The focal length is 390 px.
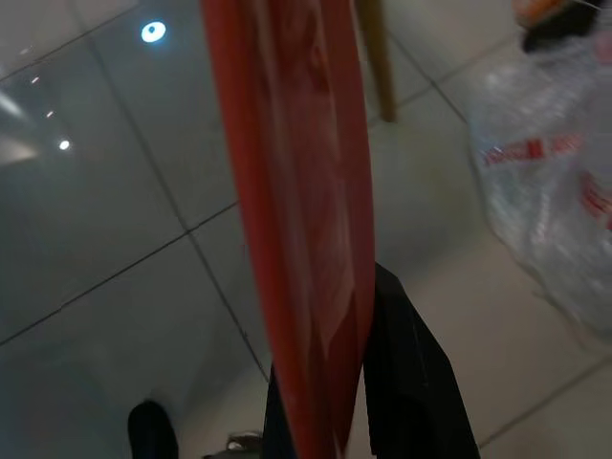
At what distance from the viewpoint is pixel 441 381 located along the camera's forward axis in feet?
0.222

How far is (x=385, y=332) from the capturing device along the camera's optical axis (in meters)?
0.073

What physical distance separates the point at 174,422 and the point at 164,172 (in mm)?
501

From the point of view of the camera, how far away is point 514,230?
69.4cm

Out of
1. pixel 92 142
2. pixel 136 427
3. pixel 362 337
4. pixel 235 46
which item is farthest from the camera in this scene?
pixel 92 142

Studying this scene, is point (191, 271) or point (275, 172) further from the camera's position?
point (191, 271)

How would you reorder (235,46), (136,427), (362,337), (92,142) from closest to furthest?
(235,46)
(362,337)
(136,427)
(92,142)

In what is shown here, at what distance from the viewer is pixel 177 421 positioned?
72.4 centimetres

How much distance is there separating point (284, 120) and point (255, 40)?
0.045ft

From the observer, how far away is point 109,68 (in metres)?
0.947

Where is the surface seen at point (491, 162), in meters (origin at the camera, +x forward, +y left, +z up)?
(0.764, -0.357, 0.136)

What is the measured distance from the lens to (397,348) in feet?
0.229

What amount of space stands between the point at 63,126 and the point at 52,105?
0.073 m

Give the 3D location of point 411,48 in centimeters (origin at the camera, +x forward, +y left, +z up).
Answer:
(91.5, -24.3, 43.0)

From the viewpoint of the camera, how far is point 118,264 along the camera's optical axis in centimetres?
82.1

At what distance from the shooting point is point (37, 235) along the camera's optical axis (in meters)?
0.859

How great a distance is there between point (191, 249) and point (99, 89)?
474mm

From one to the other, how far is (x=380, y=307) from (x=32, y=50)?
4.043 ft

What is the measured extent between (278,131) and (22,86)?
3.909 ft

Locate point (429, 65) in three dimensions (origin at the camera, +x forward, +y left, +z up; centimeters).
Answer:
(89.2, -27.8, 38.0)

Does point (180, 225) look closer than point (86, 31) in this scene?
Yes

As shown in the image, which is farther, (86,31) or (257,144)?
(86,31)

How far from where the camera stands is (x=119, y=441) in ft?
2.383
